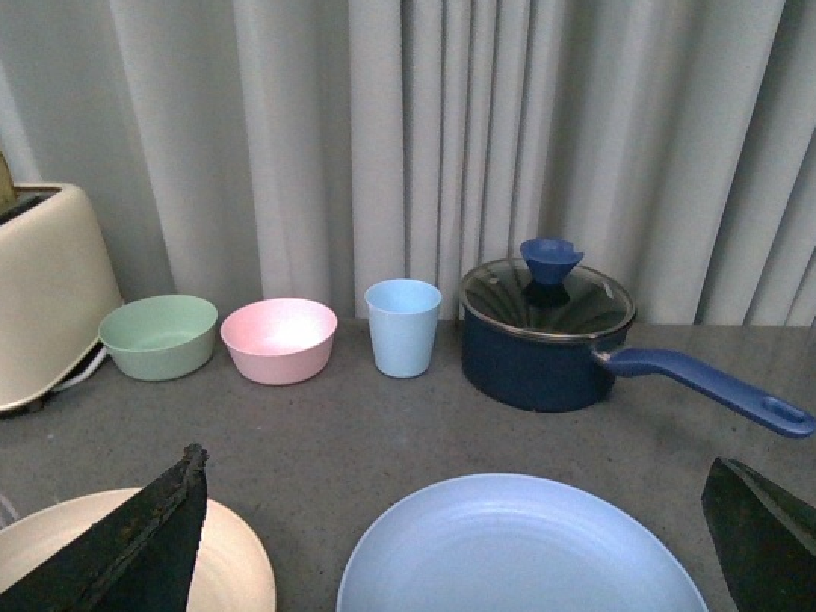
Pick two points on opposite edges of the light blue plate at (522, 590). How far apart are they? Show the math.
Real size ~ 22.3 cm
Edge pixels: (340, 584), (694, 584)
Apparent size = 694 - 340 = 354 px
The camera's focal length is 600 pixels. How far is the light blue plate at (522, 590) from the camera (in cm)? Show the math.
Depth = focal length * real size / apparent size = 600 * 22.3 / 354 = 37.8 cm
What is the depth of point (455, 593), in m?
0.394
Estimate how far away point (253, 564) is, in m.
0.385
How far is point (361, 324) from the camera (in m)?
0.717
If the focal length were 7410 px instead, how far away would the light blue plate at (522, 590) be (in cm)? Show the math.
Depth = focal length * real size / apparent size = 7410 * 22.3 / 354 = 466.8 cm
